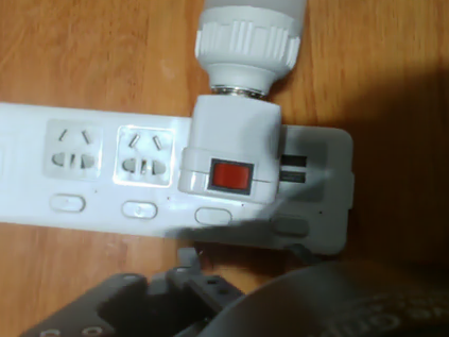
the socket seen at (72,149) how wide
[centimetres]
That'd be about 3.4 cm.
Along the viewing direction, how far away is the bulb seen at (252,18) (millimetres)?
209 mm or so.
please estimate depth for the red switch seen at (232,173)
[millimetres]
207 mm or so.
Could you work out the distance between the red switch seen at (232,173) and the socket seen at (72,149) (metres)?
About 0.109 m.
